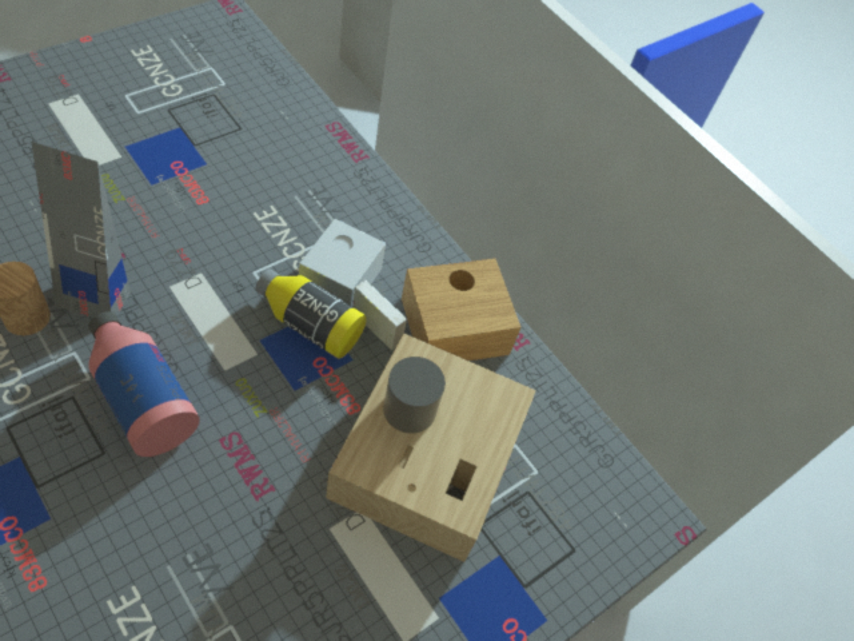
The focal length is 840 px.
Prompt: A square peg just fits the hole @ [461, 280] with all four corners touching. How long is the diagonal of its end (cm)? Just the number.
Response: 3.0

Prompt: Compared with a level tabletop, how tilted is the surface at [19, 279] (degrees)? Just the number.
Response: 0

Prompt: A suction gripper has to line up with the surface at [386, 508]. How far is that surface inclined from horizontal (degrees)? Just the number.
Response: 90

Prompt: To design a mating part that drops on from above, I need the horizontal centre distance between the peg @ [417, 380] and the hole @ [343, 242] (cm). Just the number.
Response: 23.0

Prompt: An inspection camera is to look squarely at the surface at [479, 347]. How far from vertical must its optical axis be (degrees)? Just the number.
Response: 90

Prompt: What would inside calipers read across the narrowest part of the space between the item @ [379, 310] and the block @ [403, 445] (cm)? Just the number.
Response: 1.8

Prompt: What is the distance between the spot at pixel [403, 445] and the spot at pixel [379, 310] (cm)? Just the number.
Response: 16.9

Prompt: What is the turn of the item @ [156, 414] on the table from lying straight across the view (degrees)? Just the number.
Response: 55

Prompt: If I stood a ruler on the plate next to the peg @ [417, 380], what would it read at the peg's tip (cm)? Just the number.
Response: 5.6

